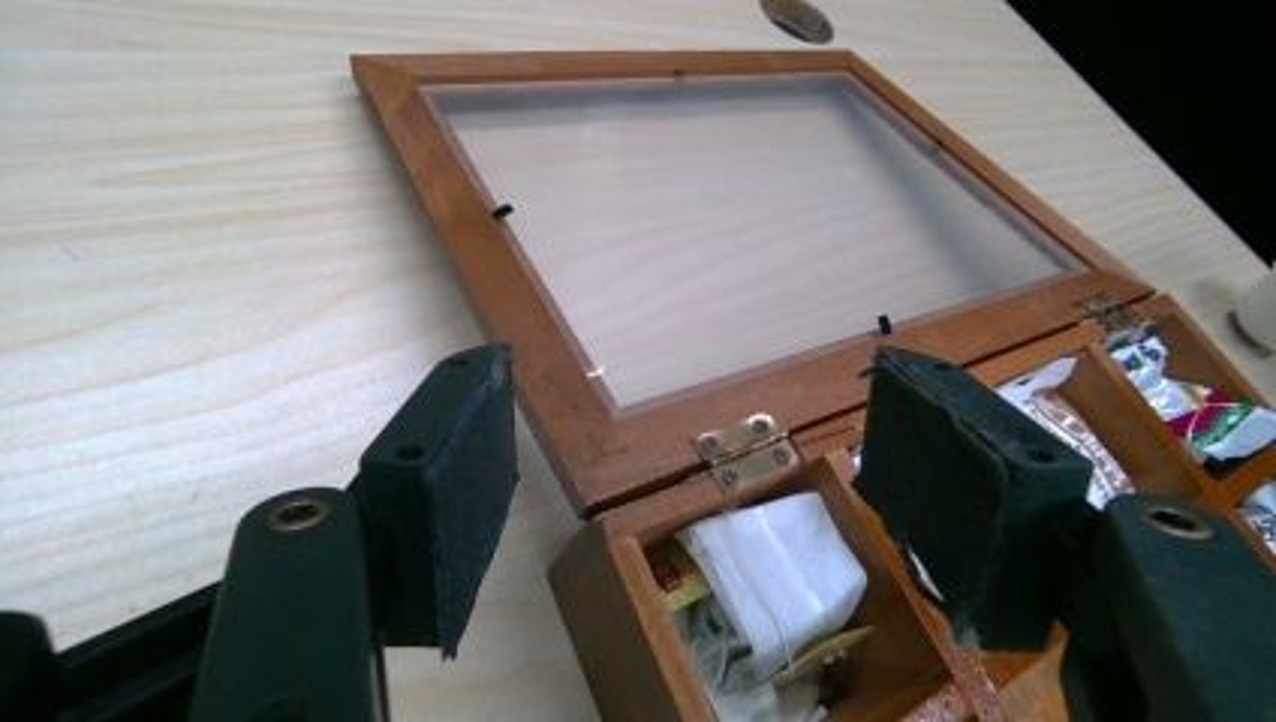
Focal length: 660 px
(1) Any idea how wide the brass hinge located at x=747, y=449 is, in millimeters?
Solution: 15
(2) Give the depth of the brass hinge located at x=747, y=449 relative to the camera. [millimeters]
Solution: 159
